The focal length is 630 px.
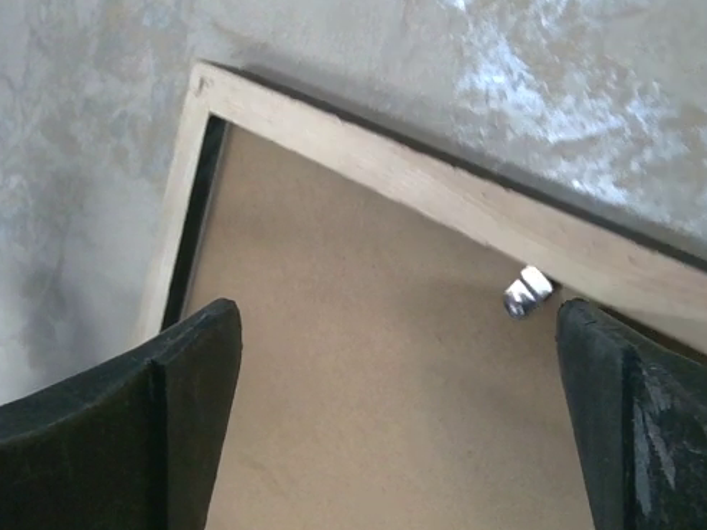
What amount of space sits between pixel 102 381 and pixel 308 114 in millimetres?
112

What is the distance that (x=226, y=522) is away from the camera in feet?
0.81

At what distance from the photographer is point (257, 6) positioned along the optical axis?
0.23m

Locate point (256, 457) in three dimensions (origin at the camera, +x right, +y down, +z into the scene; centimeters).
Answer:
(-3.5, 7.0, 23.3)

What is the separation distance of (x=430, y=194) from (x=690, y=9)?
0.247 ft

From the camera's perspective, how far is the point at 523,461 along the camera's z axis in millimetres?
169

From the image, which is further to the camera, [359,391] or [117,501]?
[359,391]

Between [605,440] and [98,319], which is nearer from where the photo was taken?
[605,440]

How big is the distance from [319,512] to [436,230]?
4.21 inches

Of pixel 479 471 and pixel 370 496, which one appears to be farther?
pixel 370 496

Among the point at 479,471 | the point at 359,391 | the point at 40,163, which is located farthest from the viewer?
the point at 40,163

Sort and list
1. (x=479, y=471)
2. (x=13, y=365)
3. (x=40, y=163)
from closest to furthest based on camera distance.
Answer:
(x=479, y=471), (x=40, y=163), (x=13, y=365)

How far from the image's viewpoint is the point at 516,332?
0.542 feet

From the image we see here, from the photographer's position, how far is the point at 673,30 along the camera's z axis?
0.452ft

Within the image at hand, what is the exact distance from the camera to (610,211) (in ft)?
0.50

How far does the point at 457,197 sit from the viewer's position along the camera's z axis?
15.7 cm

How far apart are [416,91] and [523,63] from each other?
3.5 cm

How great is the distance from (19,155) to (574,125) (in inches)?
12.06

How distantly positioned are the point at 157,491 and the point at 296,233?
4.60 inches

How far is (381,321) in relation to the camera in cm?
19.2

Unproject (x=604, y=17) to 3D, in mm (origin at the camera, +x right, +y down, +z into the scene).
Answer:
(62, -61, 148)

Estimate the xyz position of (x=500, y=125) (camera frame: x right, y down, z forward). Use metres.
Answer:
(0.041, -0.038, 0.168)

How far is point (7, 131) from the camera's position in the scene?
0.36 m
